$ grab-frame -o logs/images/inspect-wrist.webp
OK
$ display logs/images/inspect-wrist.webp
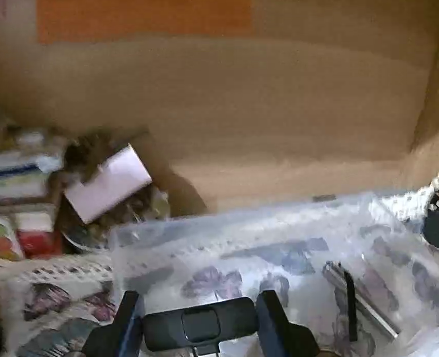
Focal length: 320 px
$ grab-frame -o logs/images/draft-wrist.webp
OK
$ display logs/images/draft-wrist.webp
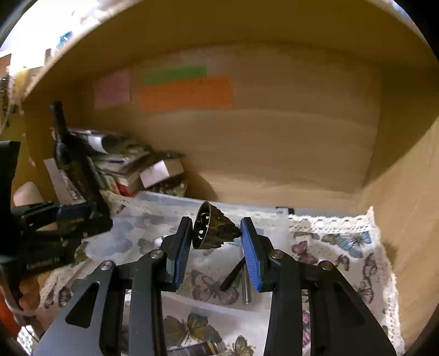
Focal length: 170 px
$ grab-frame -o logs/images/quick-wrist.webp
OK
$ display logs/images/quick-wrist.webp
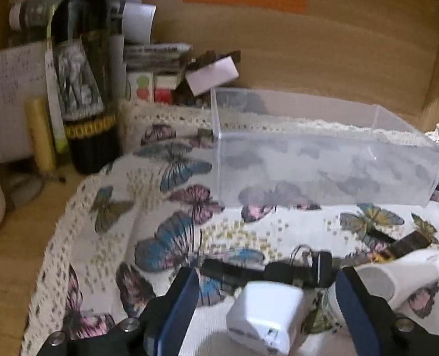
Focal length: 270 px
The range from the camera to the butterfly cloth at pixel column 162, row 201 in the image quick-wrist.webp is 0.248 meters.
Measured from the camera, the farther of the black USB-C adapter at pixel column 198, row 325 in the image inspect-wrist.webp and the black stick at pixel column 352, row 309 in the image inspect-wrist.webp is the black stick.
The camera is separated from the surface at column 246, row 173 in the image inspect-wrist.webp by 0.394 meters.
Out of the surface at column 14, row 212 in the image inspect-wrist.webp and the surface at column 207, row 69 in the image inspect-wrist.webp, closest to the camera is the surface at column 14, row 212 in the image inspect-wrist.webp.
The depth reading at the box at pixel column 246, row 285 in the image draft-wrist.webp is 0.198 meters.
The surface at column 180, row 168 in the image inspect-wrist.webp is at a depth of 0.359 meters.
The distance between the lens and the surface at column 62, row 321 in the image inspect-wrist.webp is 0.212 meters.
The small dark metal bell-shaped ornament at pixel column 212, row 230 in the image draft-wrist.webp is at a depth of 0.107 meters.
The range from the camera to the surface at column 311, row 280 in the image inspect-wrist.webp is 0.291 meters.
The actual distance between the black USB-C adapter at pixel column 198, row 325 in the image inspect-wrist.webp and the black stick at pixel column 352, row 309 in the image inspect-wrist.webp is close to 0.197 meters.
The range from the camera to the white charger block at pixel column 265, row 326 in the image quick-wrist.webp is 0.113 meters.
